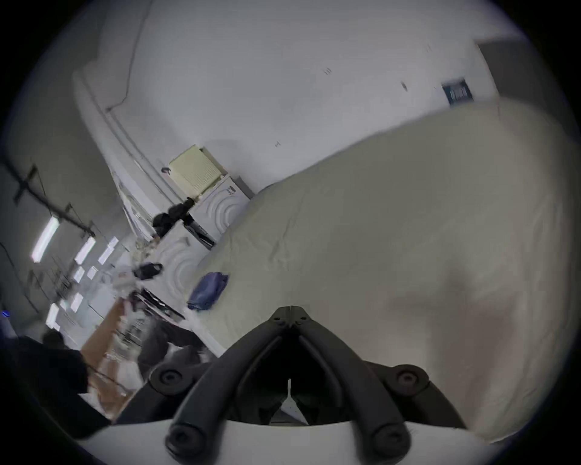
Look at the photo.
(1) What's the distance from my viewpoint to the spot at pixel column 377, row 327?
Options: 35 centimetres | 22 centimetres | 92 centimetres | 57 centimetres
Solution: 22 centimetres
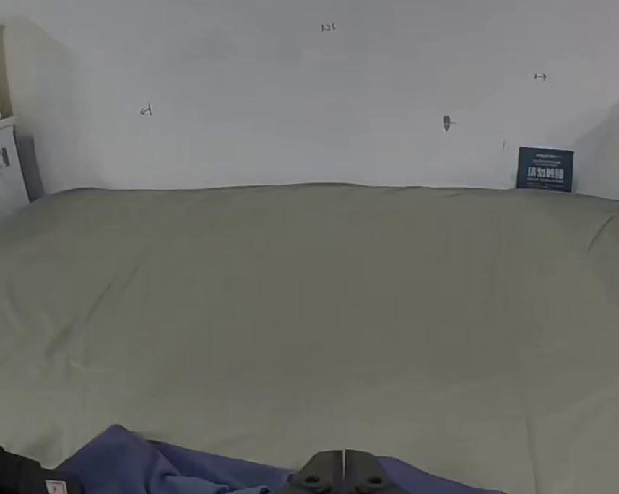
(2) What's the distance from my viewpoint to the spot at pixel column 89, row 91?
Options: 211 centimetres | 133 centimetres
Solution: 133 centimetres
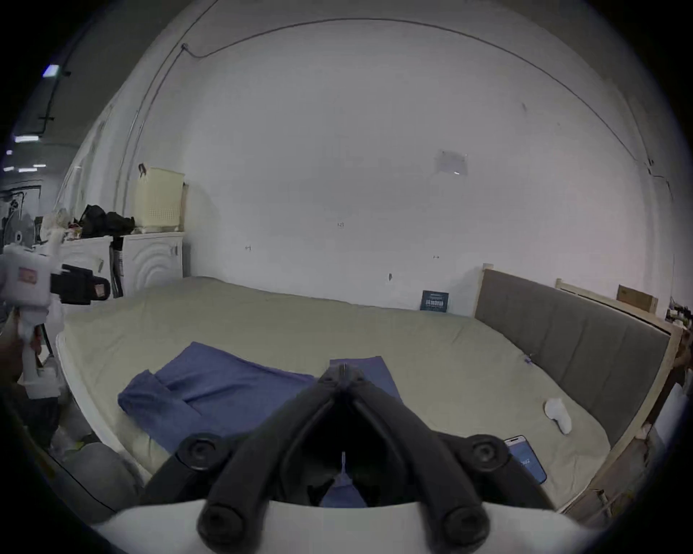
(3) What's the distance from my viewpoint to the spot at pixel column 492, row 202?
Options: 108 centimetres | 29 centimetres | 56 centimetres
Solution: 108 centimetres
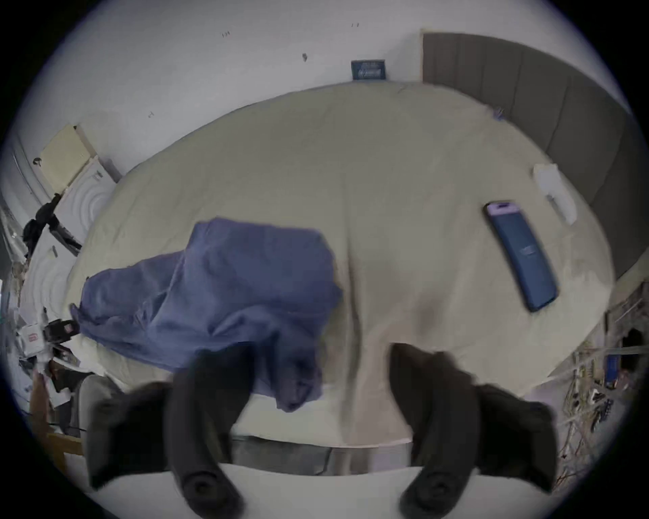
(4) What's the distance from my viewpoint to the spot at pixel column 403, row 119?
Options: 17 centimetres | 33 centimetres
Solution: 33 centimetres
